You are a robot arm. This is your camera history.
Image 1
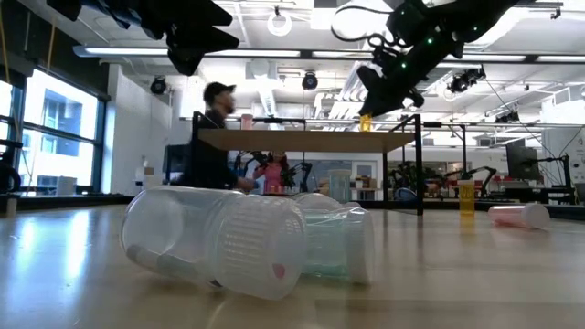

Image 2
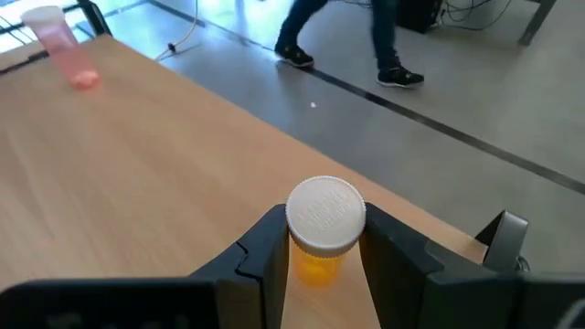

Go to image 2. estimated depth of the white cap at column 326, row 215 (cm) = 9
